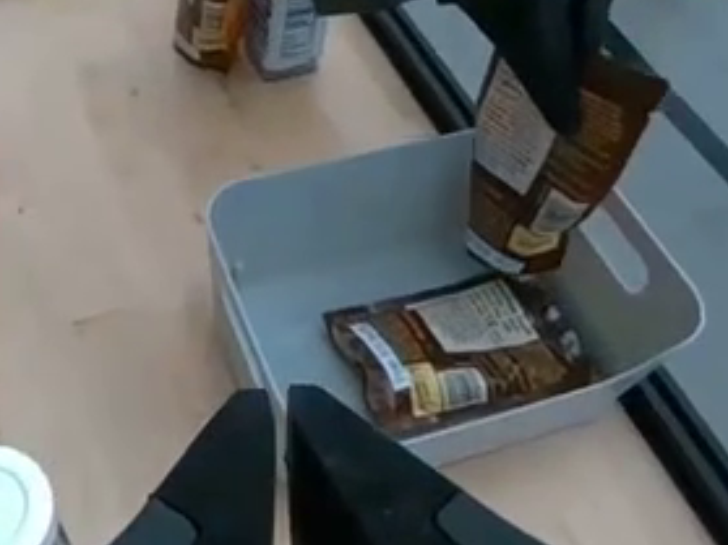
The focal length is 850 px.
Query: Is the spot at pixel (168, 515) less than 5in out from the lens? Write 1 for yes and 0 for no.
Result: 1
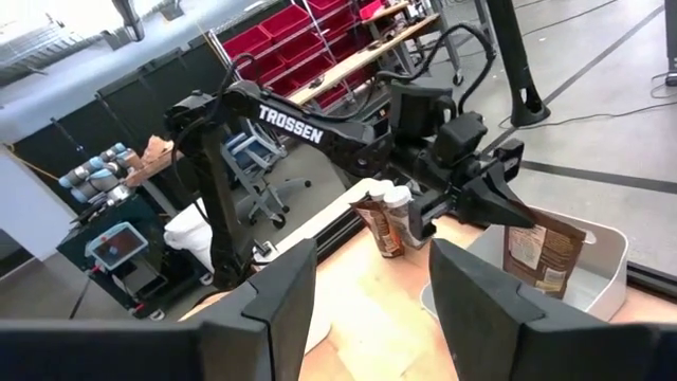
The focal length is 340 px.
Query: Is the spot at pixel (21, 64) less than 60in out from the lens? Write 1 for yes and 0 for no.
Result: 0
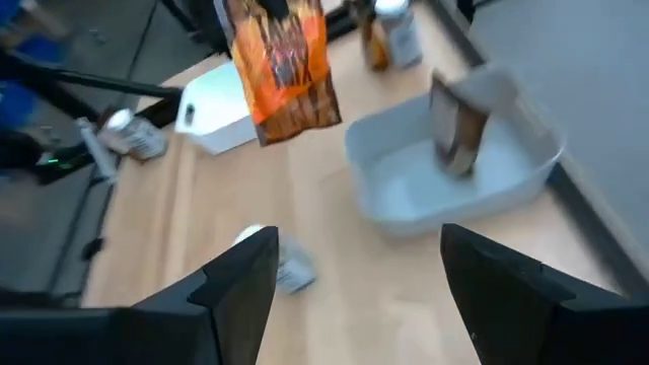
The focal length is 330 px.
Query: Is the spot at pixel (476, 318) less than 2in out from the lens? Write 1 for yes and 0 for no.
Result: 0
